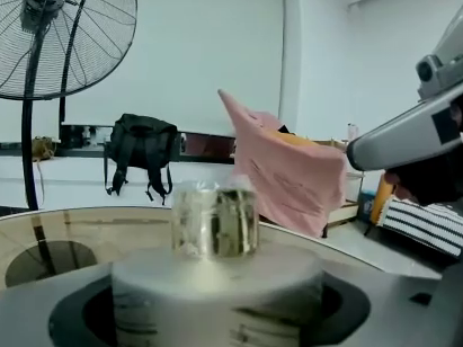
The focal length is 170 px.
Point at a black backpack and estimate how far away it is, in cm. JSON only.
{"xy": [140, 145], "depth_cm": 92.8}
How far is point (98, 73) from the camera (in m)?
0.487
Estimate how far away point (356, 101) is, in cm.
161.1
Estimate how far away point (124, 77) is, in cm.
102.1
